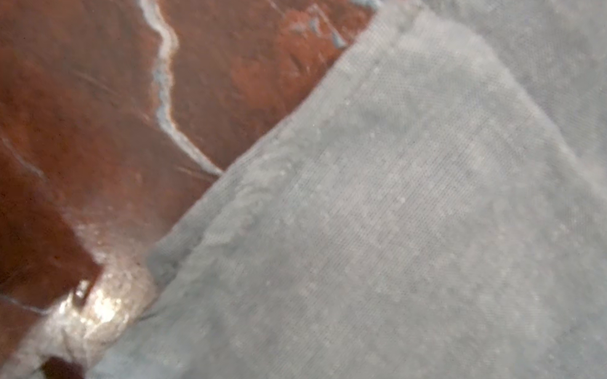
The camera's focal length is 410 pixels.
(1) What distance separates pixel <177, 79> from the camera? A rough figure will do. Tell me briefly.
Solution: The depth is 9 cm.
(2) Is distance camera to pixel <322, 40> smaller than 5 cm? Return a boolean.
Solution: false
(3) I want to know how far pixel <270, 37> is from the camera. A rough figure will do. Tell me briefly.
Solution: Maybe 8 cm.
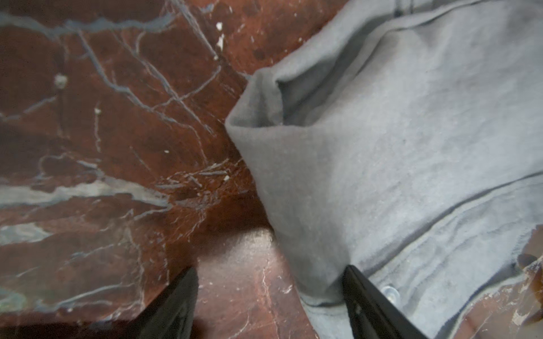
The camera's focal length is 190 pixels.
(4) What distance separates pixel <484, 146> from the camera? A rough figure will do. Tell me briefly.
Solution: The depth is 10 cm.
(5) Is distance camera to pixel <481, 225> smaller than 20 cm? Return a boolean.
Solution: true
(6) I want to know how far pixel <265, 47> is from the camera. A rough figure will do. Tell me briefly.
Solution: Maybe 9 cm.
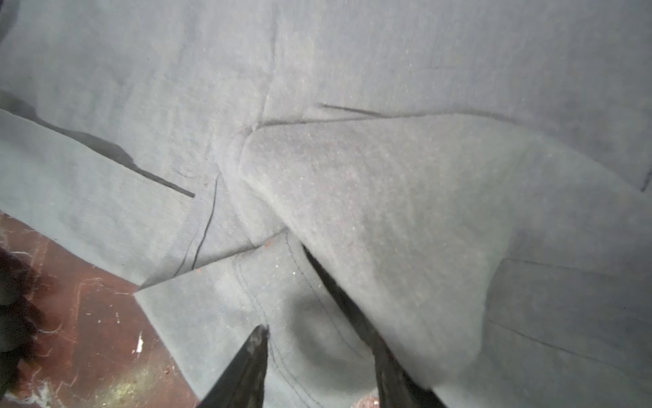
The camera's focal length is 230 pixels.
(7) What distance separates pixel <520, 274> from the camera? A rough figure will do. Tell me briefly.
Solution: The depth is 11 cm.
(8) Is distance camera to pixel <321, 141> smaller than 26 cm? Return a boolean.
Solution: true
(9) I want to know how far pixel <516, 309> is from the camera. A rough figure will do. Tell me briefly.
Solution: Maybe 11 cm.
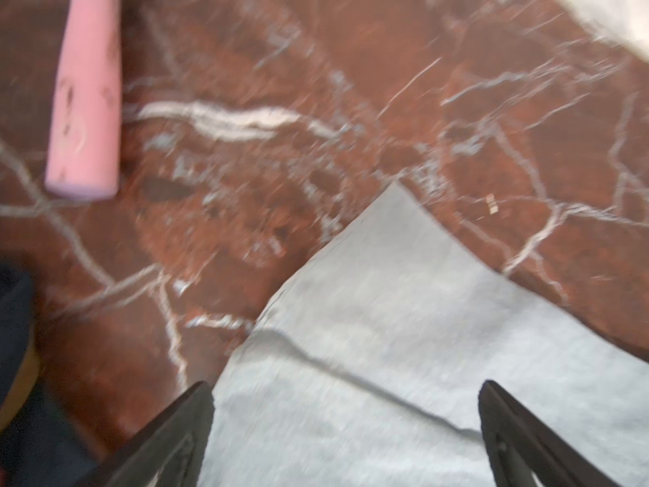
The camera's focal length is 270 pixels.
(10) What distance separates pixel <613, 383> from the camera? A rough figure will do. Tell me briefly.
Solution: The depth is 17 cm.
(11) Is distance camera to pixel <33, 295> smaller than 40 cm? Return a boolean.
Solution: true
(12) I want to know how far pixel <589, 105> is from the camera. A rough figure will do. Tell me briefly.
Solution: Maybe 19 cm.
